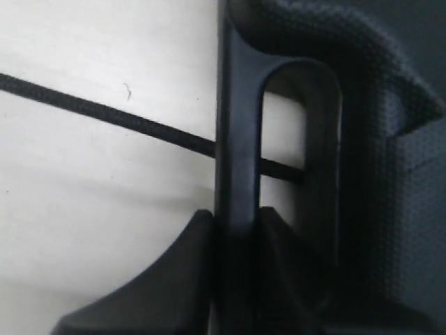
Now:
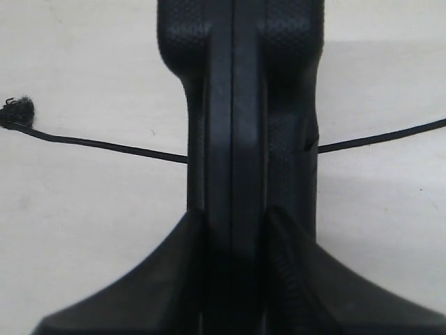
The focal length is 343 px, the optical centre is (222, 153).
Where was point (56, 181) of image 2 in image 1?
out of view
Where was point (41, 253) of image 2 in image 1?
out of view
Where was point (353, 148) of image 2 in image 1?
out of view
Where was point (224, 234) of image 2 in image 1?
moved
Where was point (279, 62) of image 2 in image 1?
moved
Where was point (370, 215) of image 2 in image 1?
out of view
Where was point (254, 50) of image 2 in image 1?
moved
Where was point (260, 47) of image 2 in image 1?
moved
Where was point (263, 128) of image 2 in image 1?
moved
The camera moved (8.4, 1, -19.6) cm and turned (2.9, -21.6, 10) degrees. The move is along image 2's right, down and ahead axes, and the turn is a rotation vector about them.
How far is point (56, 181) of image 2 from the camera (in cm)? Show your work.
Match in image 1: out of view, so can't triangulate
Depth ≈ 37.9 cm
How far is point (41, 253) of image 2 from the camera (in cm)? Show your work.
Match in image 1: out of view, so can't triangulate
Depth ≈ 37.9 cm
